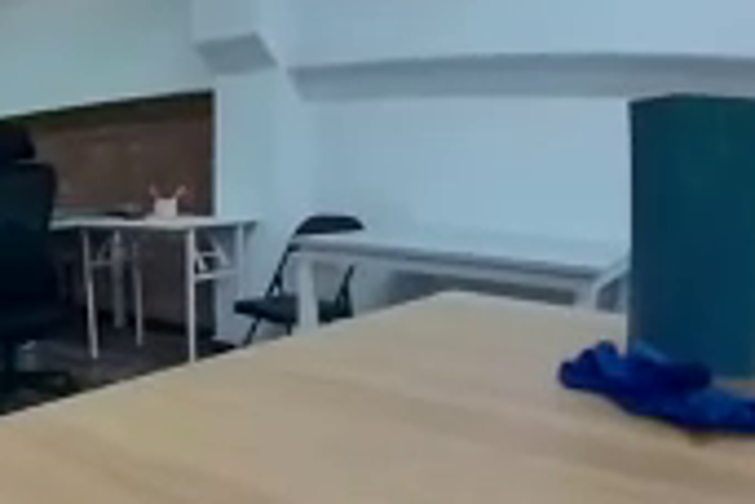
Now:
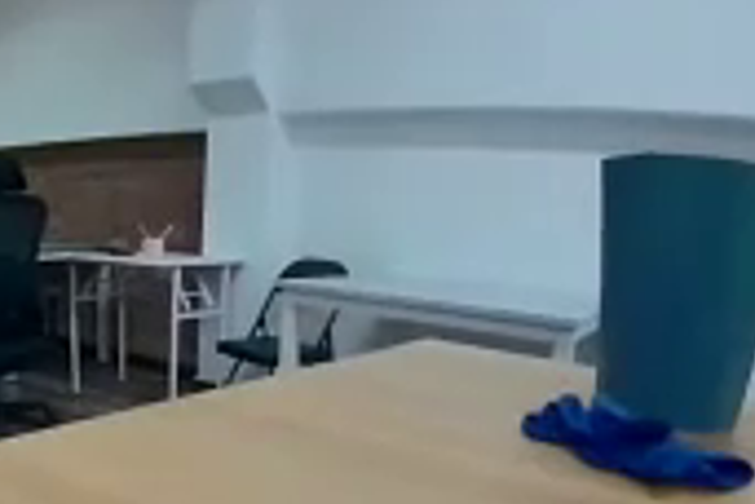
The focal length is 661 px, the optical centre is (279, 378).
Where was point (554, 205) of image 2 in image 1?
[572, 152]
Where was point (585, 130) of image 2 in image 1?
[602, 75]
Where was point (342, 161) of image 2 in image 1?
[353, 114]
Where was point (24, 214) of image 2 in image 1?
[34, 182]
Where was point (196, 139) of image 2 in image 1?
[203, 98]
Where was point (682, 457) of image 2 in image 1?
[722, 402]
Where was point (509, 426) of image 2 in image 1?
[545, 375]
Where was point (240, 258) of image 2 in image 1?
[254, 217]
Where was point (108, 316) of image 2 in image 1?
[123, 280]
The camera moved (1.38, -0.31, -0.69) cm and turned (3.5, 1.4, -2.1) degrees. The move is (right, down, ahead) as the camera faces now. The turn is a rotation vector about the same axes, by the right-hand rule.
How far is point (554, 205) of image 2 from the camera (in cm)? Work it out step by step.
Same point in image 1: (572, 152)
Lens distortion: too large to triangulate
Depth: about 255.9 cm
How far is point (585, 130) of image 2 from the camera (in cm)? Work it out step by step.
Same point in image 1: (602, 75)
Lens distortion: too large to triangulate
Depth: about 243.5 cm
